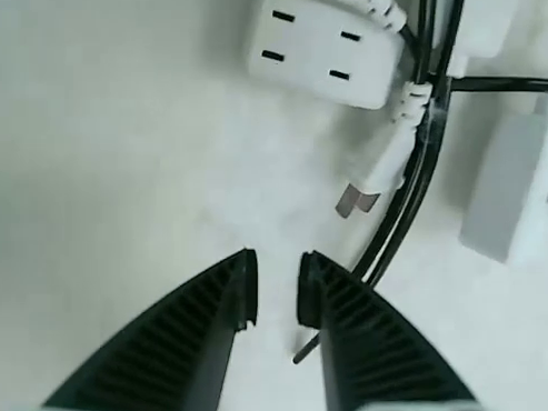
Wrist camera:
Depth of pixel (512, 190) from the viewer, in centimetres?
16.2 centimetres
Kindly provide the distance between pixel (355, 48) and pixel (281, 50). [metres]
0.022 metres
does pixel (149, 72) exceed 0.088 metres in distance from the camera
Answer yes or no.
yes
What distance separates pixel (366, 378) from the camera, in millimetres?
87 millimetres
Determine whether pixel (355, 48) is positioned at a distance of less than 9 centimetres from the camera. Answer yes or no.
no
